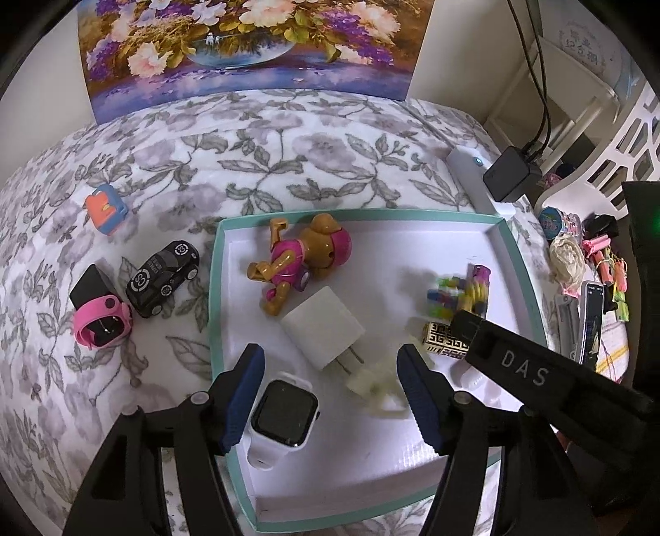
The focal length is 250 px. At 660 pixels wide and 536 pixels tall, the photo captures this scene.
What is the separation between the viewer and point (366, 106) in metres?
0.321

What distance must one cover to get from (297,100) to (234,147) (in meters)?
0.144

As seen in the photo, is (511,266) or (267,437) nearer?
(267,437)

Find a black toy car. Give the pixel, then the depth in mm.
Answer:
(163, 276), 164 mm

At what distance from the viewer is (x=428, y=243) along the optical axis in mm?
233

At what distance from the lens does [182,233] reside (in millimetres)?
203

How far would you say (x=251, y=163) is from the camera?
241 mm

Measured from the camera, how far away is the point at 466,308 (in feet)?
0.613

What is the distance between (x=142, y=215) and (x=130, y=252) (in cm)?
4.3

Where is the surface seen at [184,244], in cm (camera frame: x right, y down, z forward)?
(-12.1, -3.2, 18.5)

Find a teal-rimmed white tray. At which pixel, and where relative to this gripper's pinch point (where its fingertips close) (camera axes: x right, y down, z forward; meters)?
(215,289), offset (-0.079, -0.031, 0.033)

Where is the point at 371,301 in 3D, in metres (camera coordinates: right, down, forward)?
(0.035, 0.015, 0.202)

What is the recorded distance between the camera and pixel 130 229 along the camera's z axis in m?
0.196

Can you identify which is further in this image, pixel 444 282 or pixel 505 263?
pixel 505 263

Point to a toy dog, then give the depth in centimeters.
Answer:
(297, 260), 17.1 centimeters

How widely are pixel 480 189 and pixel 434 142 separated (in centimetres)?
10.7

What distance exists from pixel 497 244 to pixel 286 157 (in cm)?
25.9

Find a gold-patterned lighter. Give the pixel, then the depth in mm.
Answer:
(446, 342), 176 mm

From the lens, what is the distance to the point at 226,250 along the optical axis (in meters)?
0.194

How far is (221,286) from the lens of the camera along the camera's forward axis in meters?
0.181

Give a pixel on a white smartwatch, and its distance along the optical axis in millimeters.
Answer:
[283,417], 114 millimeters

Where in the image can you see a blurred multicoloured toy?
(458, 293)

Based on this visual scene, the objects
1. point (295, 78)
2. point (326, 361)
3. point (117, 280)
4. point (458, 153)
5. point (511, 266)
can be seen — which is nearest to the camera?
point (326, 361)
